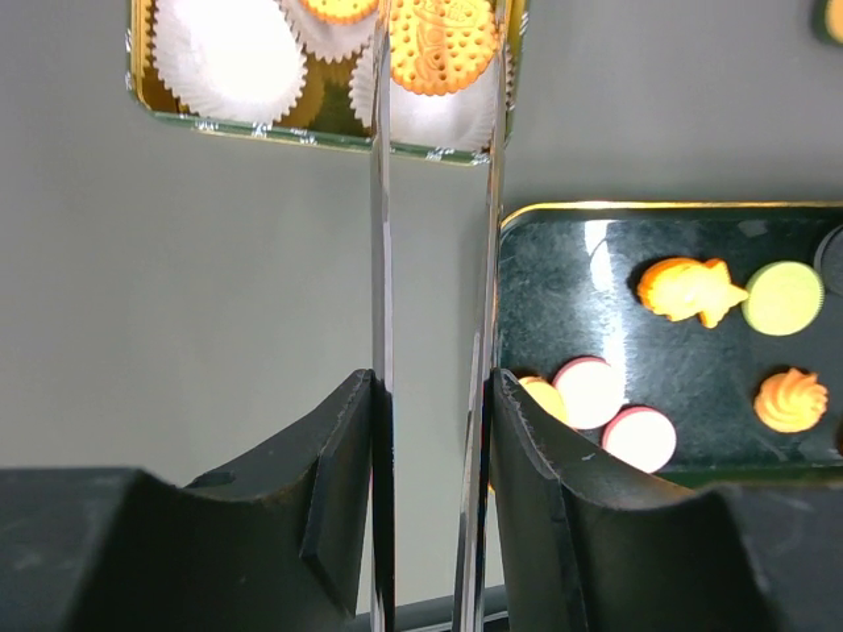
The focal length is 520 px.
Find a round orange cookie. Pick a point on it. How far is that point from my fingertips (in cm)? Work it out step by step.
Where the fingertips would meet: pixel (431, 383), depth: about 14.9 cm
Round orange cookie: pixel (792, 402), depth: about 30.8 cm
Ahead = object depth - fingertip depth = 30.8 - 14.9 = 15.9 cm
Right of the fingertips: about 21.9 cm
Down from the fingertips: about 3.3 cm
Straight-line distance = sqrt(ahead^2 + right^2 + down^2) = sqrt(15.9^2 + 21.9^2 + 3.3^2) = 27.3 cm
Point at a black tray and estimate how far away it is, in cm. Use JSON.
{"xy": [574, 257], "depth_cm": 29.6}
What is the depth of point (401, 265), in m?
0.295
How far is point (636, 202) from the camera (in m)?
0.294
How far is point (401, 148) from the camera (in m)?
0.239
